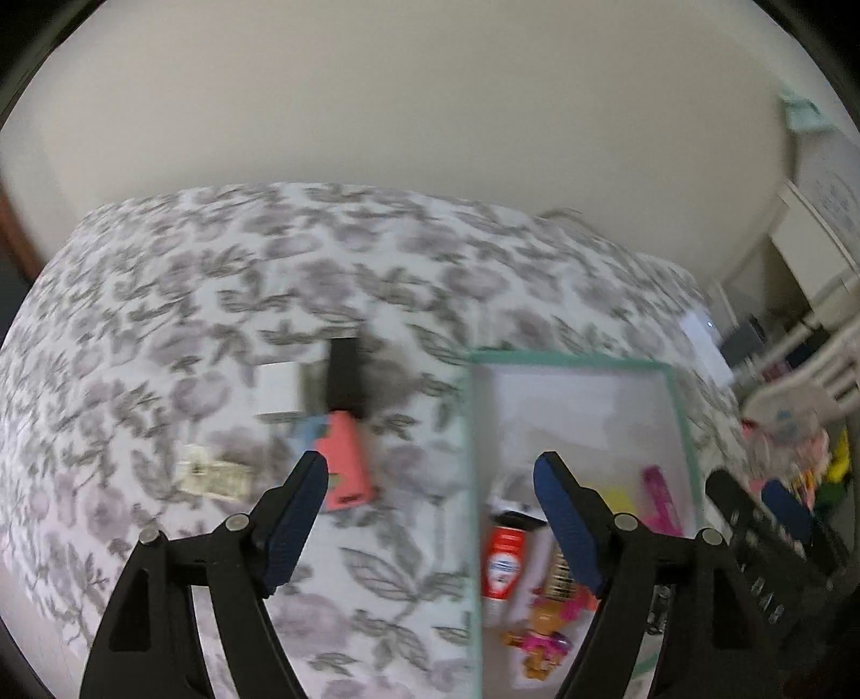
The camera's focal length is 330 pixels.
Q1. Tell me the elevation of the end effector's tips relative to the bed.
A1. about 0.109 metres

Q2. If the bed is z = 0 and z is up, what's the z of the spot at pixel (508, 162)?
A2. about 0.055 metres

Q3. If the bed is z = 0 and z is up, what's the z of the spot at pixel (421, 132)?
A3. about 0.077 metres

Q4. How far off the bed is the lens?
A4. about 0.240 metres

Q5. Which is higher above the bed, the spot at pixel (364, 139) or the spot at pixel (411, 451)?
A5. the spot at pixel (364, 139)

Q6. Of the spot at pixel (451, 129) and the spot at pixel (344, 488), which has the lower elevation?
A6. the spot at pixel (344, 488)

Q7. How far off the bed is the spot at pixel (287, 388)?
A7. about 0.024 metres

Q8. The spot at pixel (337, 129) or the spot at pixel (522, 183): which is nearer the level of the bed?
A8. the spot at pixel (522, 183)

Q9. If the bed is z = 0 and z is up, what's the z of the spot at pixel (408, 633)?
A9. about 0.000 metres

